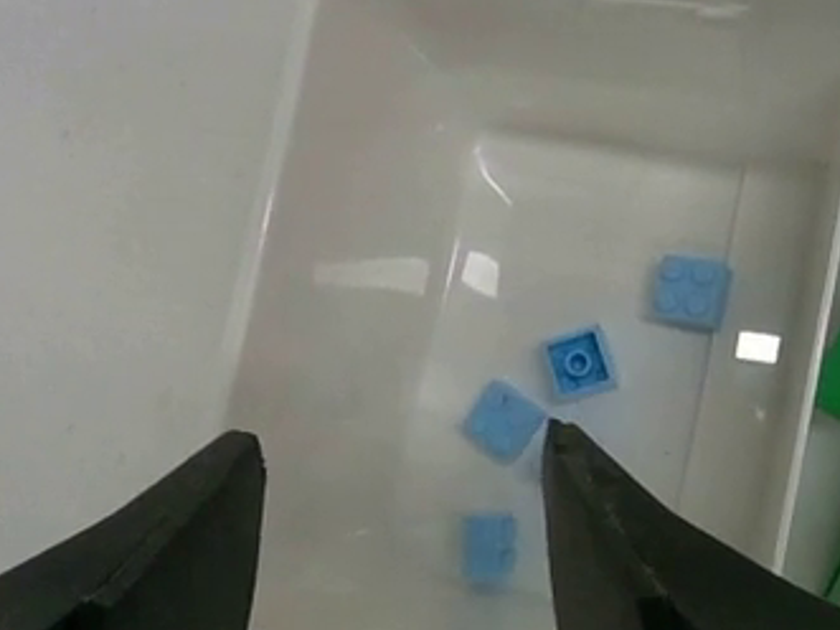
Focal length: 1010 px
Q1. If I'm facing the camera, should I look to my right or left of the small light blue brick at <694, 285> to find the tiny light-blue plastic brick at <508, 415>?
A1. right

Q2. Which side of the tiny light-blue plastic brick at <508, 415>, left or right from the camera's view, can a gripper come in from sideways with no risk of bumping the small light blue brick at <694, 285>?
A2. left

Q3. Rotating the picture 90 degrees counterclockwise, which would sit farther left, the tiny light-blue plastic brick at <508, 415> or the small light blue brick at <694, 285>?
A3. the small light blue brick

